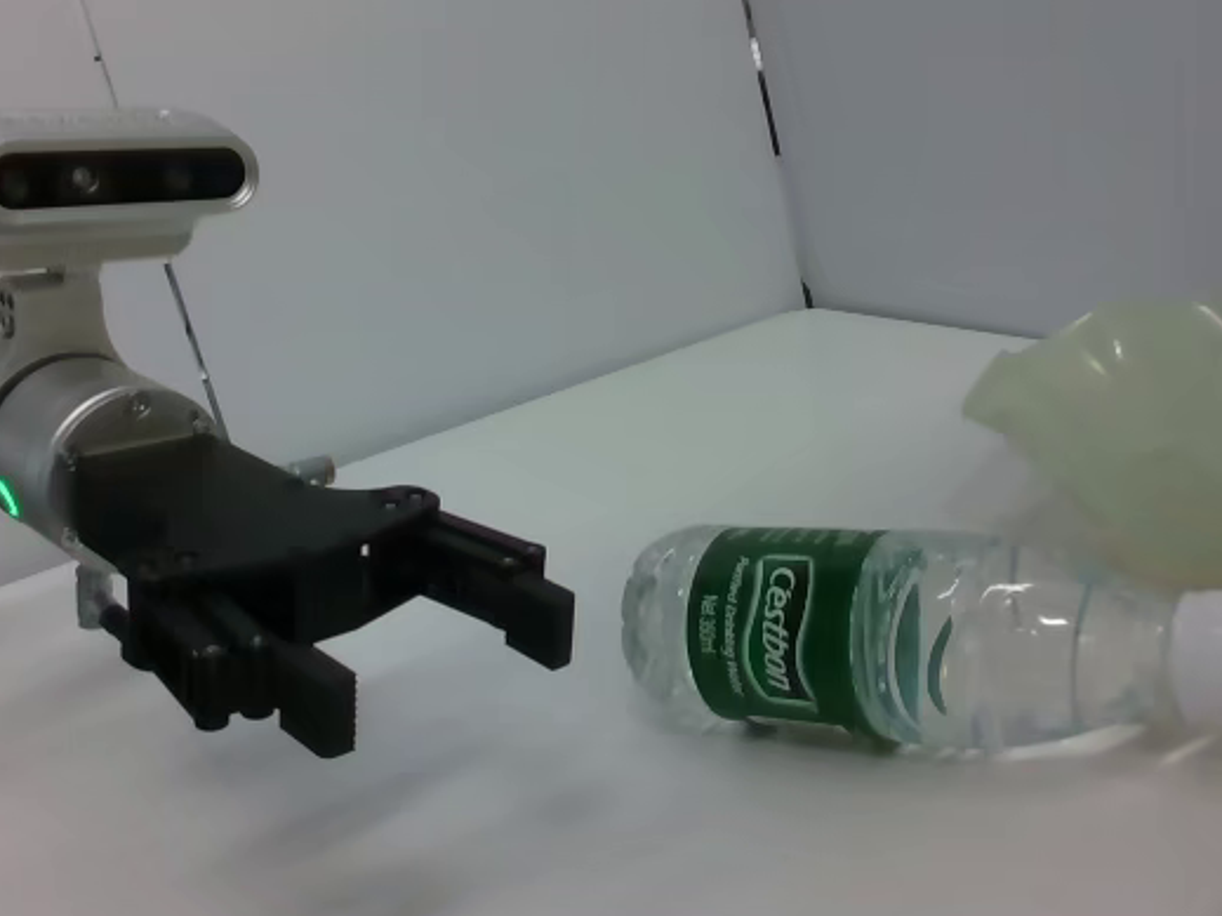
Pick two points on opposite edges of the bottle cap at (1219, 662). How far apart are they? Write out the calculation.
Actual span ≈ 3.4 cm
Edges: (1219, 592), (1219, 728)
Apparent span = 728 − 592 = 136 px
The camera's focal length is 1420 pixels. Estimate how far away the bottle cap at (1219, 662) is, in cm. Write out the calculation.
Distance = focal length × actual span / apparent span = 1420 × 3.4 / 136 = 35.5 cm
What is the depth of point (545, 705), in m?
0.50
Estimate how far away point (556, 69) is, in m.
0.89
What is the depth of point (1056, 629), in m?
0.37
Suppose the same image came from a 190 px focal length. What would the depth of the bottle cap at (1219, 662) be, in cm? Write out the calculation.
Distance = focal length × actual span / apparent span = 190 × 3.4 / 136 = 4.8 cm
